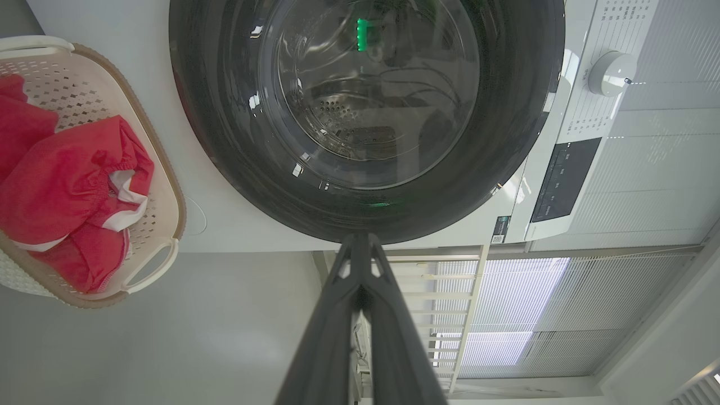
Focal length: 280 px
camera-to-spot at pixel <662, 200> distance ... 53.8 in
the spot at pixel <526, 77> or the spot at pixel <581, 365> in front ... the spot at pixel <526, 77>
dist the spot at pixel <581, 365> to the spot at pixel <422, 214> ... 105.0 in
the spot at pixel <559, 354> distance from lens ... 80.1 in
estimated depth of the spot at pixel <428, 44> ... 14.0 in
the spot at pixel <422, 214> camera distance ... 16.2 in
